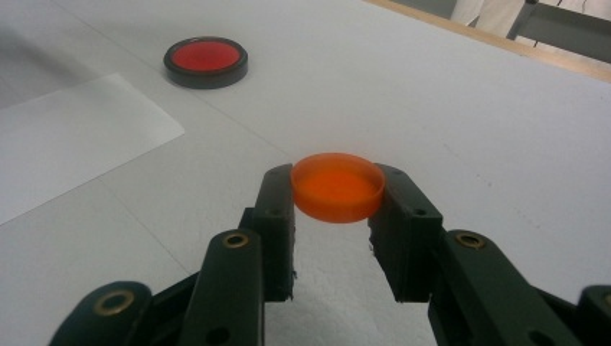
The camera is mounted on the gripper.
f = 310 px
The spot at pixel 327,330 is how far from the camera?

133 millimeters

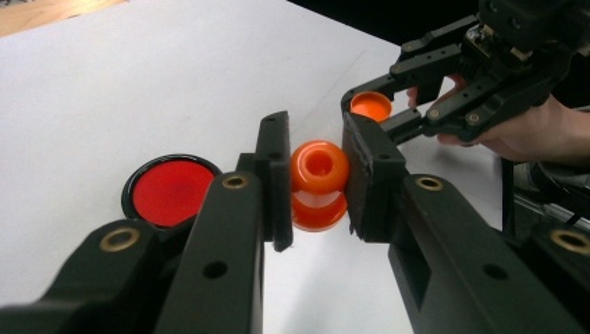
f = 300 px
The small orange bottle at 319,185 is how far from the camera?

97 millimeters

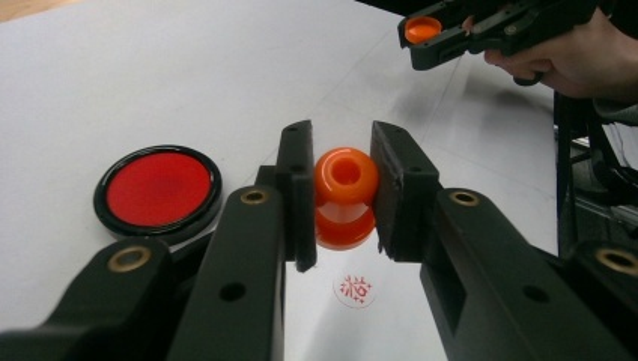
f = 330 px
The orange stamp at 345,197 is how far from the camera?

96 millimeters

